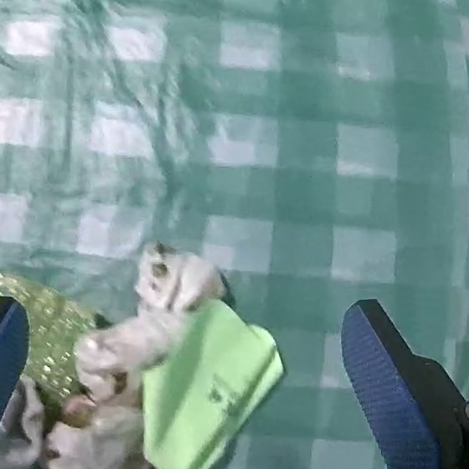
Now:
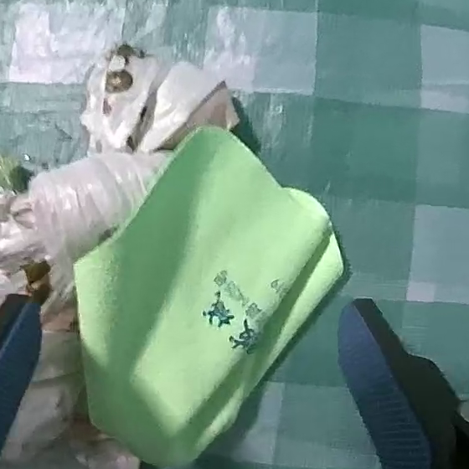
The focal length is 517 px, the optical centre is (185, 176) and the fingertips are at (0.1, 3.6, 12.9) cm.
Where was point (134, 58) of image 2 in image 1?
[166, 254]
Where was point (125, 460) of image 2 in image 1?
out of view
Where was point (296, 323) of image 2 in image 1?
[257, 400]
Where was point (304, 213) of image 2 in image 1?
[261, 341]
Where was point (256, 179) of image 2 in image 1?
[235, 325]
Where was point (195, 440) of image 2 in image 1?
out of view
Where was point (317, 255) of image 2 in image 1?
[268, 362]
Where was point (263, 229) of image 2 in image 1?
[239, 351]
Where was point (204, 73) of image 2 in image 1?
[205, 260]
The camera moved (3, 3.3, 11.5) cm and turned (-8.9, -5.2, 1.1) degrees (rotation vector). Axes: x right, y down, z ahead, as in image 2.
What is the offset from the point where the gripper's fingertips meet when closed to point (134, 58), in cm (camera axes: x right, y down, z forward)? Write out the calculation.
Match in image 1: (166, 254)
Lens distortion: small
With the camera's turn undone = (166, 254) rotated by (8.9, 5.2, -1.1) degrees = (214, 173)
Disparity in y = 173 - 58 = 115 px
Pixels from centre = 173 - 176 = -3 px
Depth = (focal length * move down - pixels from centre * move ahead) / disparity = (517 * 3.3 - (-3) * 11.5) / 115 = (1706.1 - (-34.5)) / 115 = 1740.6 / 115 = 15.1 cm
Right of the camera = (x - centre x) * depth / focal length = (134 - 185) * 15.1 / 517 = -1.5 cm
Down from the camera = (y - centre y) * depth / focal length = (58 - 176) * 15.1 / 517 = -3.4 cm
From the fingertips = (right, down, depth) - fingertips = (-1.5, -3.4, 15.1) - (0.1, 3.6, 12.9) = (-1.6, -7.0, 2.2) cm
Between the fingers? no
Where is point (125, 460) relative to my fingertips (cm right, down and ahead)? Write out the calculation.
Match in image 1: out of view, so can't triangulate
Depth by eye ≈ 14.8 cm
Right of the camera ≈ -1.9 cm
Down from the camera ≈ 9.1 cm
From the fingertips = (right, down, depth) - fingertips = (-1.9, 9.1, 14.8) - (0.1, 3.6, 12.9) = (-2.0, 5.5, 1.9) cm
Between the fingers? no
